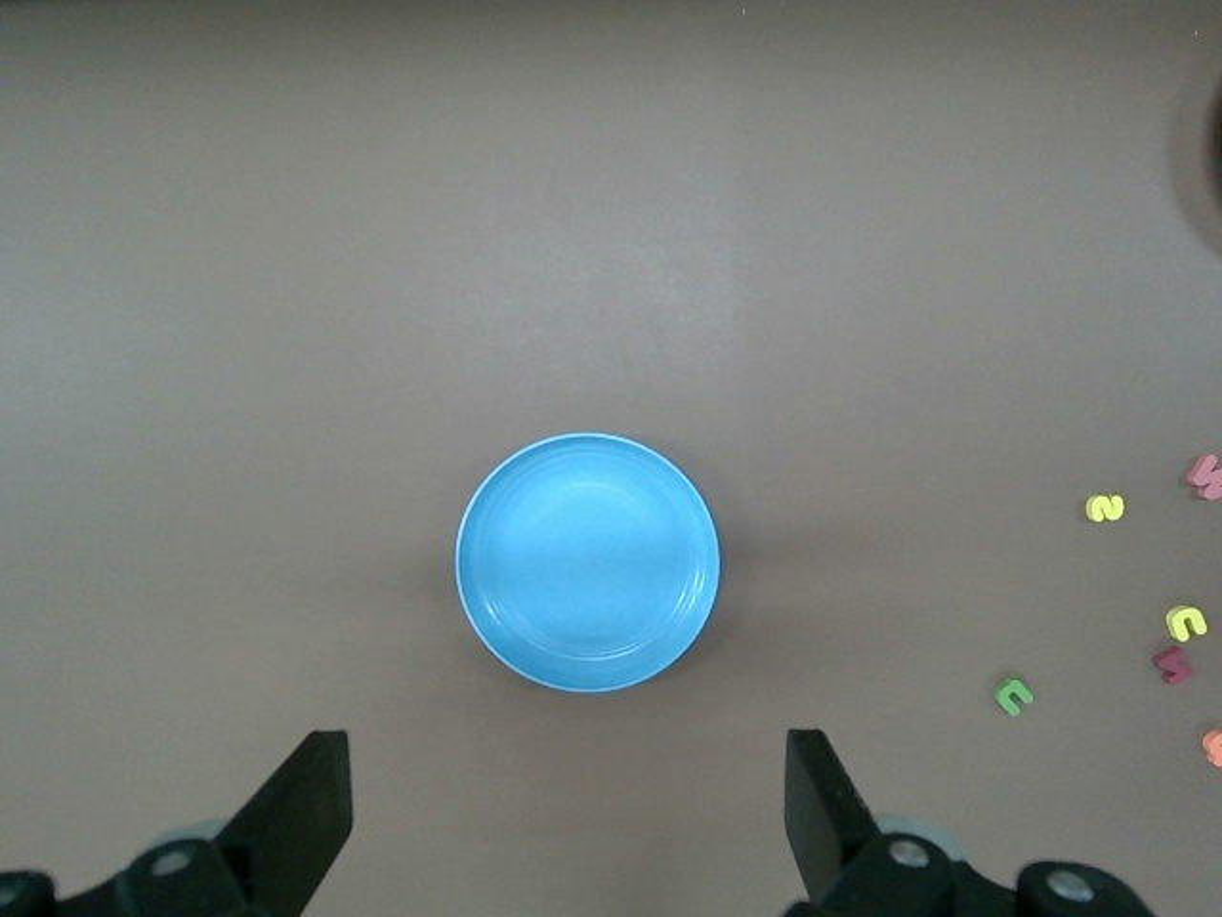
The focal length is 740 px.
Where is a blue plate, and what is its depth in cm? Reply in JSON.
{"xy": [587, 562], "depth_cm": 57.2}
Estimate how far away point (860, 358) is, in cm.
56.0
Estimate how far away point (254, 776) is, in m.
0.599
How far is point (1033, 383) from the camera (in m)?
0.559
